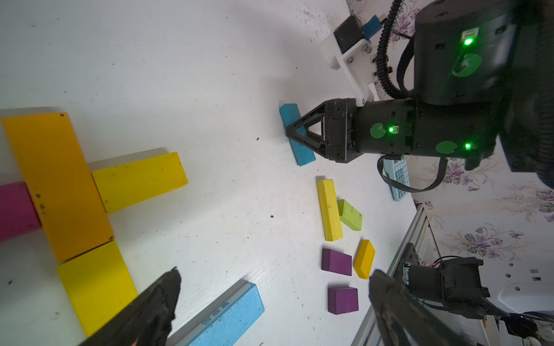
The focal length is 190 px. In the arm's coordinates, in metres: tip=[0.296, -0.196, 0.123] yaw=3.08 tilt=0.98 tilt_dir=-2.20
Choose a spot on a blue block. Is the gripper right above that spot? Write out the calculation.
Blue block: at (229, 321)
Going straight down, the gripper lands at: (196, 259)
Error right in the picture ≈ 0.032 m
Error up in the picture ≈ -0.050 m
Picture right, in the arm's axes = (cos(yaw), sin(yaw)) = (cos(3.08), sin(3.08)) = (-0.998, 0.062)
Picture up, in the arm's axes = (-sin(yaw), cos(yaw)) = (-0.062, -0.998)
Move = error right × picture right + error up × picture up = 0.032 × (-0.998, 0.062) + (-0.050) × (-0.062, -0.998) = (-0.029, 0.052) m
New position = tip + move = (0.296, -0.196) + (-0.029, 0.052) = (0.267, -0.144) m
Distance to move = √((-0.029)² + 0.052²) = 0.060 m
Lined up (within 0.02 m)? 0.060 ≥ 0.02, so no
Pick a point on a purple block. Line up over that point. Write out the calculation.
Purple block: at (341, 297)
Going straight down, the gripper lands at: (196, 259)
Error right in the picture ≈ 0.210 m
Error up in the picture ≈ -0.060 m
Picture right, in the arm's axes = (cos(yaw), sin(yaw)) = (cos(3.08), sin(3.08)) = (-0.998, 0.062)
Picture up, in the arm's axes = (-sin(yaw), cos(yaw)) = (-0.062, -0.998)
Move = error right × picture right + error up × picture up = 0.210 × (-0.998, 0.062) + (-0.060) × (-0.062, -0.998) = (-0.206, 0.073) m
New position = tip + move = (0.296, -0.196) + (-0.206, 0.073) = (0.090, -0.123) m
Distance to move = √((-0.206)² + 0.073²) = 0.219 m
Lined up before moving (within 0.02 m)? 0.219 ≥ 0.02, so no
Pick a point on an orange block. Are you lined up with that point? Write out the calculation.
Orange block: at (56, 184)
Going straight down, the gripper lands at: (196, 259)
Error right in the picture ≈ -0.100 m
Error up in the picture ≈ 0.050 m
Picture right, in the arm's axes = (cos(yaw), sin(yaw)) = (cos(3.08), sin(3.08)) = (-0.998, 0.062)
Picture up, in the arm's axes = (-sin(yaw), cos(yaw)) = (-0.062, -0.998)
Move = error right × picture right + error up × picture up = -0.100 × (-0.998, 0.062) + 0.050 × (-0.062, -0.998) = (0.097, -0.056) m
New position = tip + move = (0.296, -0.196) + (0.097, -0.056) = (0.393, -0.252) m
Distance to move = √(0.097² + (-0.056)²) = 0.112 m
Lined up (within 0.02 m)? 0.112 ≥ 0.02, so no
